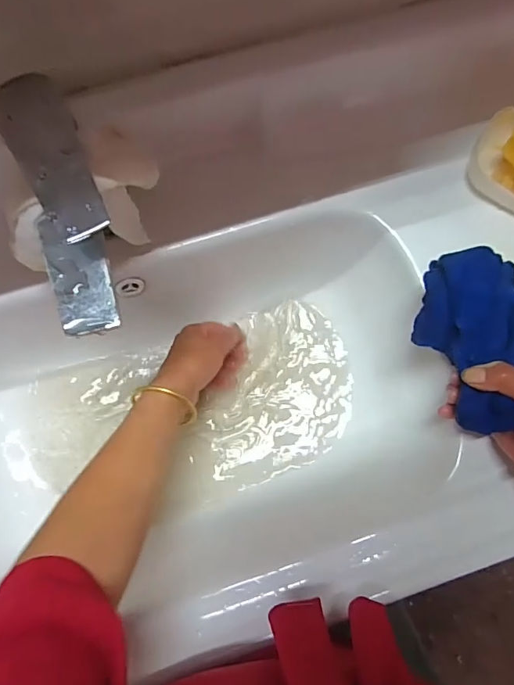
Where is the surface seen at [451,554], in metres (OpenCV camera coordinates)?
(0.169, 0.187, 0.369)

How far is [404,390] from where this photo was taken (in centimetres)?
47.3

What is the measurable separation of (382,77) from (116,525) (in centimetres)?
43.9

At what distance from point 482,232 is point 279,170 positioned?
20.7 cm

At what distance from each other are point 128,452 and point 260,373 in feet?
0.694

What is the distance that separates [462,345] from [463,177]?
0.191 m

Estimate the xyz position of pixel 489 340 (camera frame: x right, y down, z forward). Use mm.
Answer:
(181, 1, 351)

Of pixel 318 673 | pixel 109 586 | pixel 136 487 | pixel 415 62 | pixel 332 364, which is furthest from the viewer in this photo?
pixel 332 364

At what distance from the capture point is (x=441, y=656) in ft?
3.697

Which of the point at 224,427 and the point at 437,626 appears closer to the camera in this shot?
the point at 224,427

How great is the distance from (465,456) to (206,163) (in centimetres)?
35.8

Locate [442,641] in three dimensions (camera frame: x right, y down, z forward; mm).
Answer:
(519, 843, 1151)

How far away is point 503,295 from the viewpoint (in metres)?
0.354

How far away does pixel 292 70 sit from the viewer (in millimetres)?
433

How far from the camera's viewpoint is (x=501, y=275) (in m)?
0.360

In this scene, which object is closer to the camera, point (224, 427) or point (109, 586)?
point (109, 586)

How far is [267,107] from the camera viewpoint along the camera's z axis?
0.441 meters

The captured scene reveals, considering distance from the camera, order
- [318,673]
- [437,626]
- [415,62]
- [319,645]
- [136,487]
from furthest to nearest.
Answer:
[437,626] > [415,62] > [136,487] > [319,645] > [318,673]

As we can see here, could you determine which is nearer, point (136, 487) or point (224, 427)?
point (136, 487)

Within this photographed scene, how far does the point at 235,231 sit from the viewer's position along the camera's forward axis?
0.462 m

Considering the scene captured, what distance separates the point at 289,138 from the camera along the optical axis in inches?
17.84

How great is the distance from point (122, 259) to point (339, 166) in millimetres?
221

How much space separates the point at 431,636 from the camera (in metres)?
1.138
